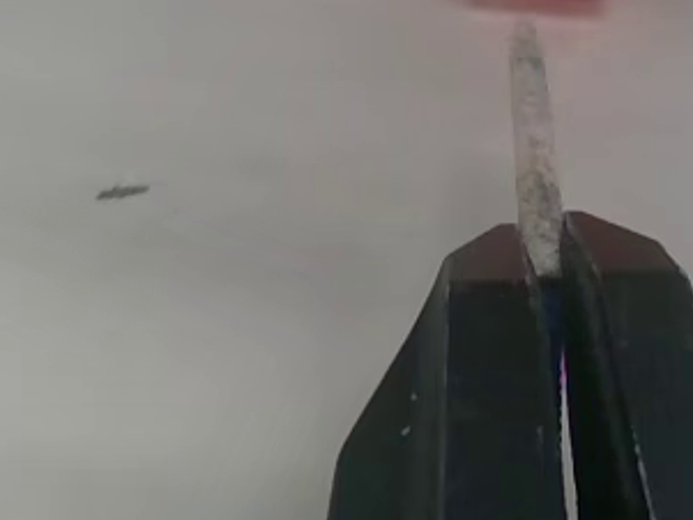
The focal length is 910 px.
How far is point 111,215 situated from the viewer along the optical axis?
0.150 m

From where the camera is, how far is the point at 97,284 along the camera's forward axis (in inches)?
5.55

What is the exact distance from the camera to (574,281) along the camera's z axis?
0.265 feet

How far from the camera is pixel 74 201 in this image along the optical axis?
0.153m

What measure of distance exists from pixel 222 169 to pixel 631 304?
0.312 ft

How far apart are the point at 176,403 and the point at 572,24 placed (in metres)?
0.107

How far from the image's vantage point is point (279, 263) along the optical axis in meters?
0.140

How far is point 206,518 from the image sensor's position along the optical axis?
0.114 m

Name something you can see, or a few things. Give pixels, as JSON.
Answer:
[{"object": "lace", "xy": [530, 141]}]

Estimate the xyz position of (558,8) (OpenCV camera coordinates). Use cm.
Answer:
(4.3, -5.2, 18.0)

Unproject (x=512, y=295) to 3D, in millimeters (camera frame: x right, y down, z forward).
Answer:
(14, 3, 77)

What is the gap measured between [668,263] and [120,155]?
0.353ft

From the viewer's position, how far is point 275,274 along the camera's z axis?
0.452ft

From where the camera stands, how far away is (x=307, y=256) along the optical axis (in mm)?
140
